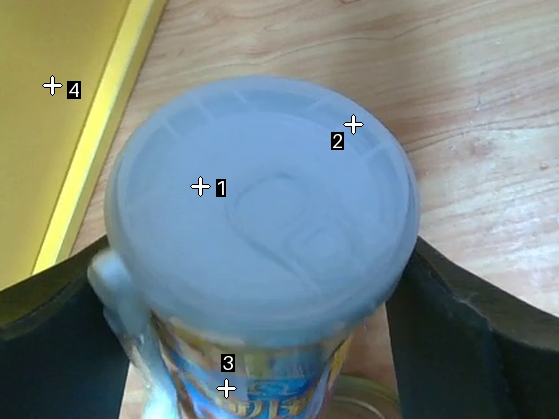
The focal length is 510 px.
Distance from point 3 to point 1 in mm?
50 millimeters.
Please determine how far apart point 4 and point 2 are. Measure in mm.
130 millimeters.
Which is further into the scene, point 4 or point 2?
Point 4.
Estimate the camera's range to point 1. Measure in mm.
107 millimeters.
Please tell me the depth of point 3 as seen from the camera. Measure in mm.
124 millimeters.
